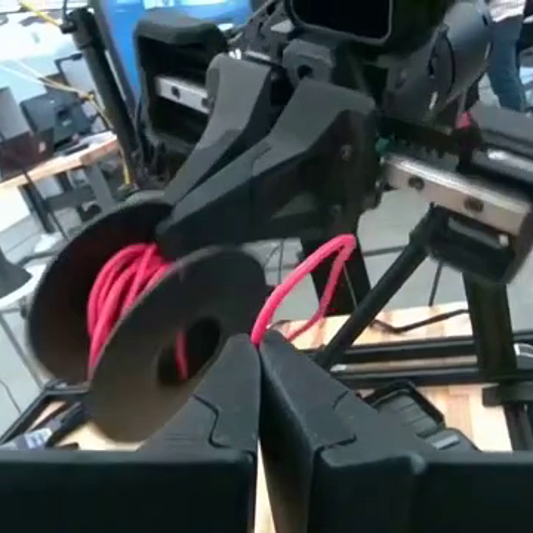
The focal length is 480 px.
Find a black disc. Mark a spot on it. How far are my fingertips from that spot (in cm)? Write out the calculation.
Where the fingertips would meet: at (260, 355), depth ≈ 11.0 cm
Black disc: at (203, 302), depth ≈ 14.3 cm
Forward = object depth - fingertip depth = 14.3 - 11.0 = 3.3 cm
Right of the fingertips ≈ -1.4 cm
Down from the fingertips ≈ -1.0 cm
Distance = √(forward² + right² + down²) = √(3.3² + (-1.4)² + (-1.0)²) = 3.7 cm
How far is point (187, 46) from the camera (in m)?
0.209
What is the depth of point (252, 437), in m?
0.061
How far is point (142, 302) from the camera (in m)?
0.129
